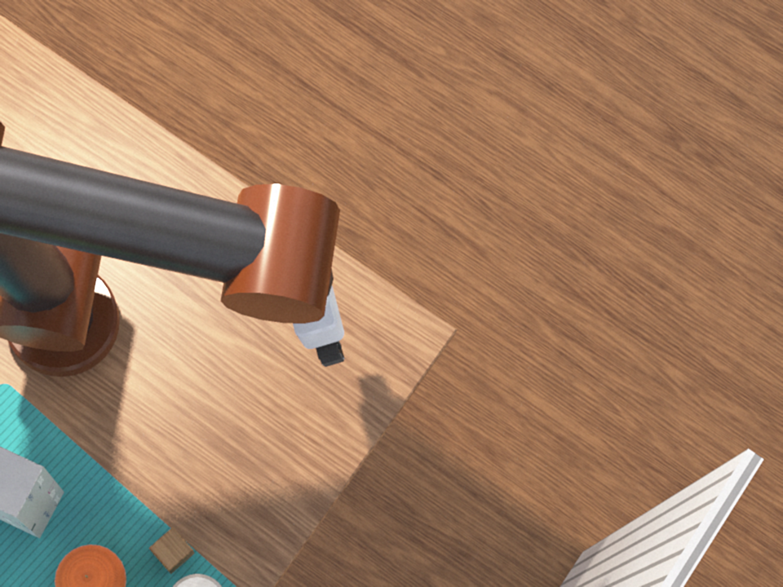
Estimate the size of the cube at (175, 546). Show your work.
Physical size ≈ 3.6 cm
Opposite edges: (160, 560), (184, 539)
Size in the image = √((184 - 160)² + (560 - 539)²) = 32 px
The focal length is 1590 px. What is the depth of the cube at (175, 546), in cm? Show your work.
Distance from the camera = focal length · physical size / size in the image = 1590 · 3.6 / 32 = 178.9 cm
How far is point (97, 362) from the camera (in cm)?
193.1
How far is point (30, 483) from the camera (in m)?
1.72
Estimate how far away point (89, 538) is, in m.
1.88
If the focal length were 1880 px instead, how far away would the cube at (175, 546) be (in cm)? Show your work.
Distance from the camera = focal length · physical size / size in the image = 1880 · 3.6 / 32 = 211.5 cm
